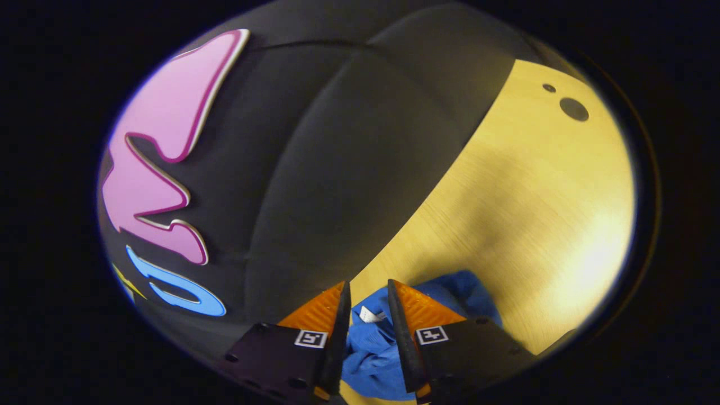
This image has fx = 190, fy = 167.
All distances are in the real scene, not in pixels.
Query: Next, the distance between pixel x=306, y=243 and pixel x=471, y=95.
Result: approx 37.6 centimetres
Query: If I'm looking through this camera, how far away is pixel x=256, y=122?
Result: Estimated at 12.5 centimetres.
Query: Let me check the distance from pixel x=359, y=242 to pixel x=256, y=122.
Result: About 27.2 centimetres, straight-line.
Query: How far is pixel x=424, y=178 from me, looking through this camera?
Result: Around 27.1 centimetres.
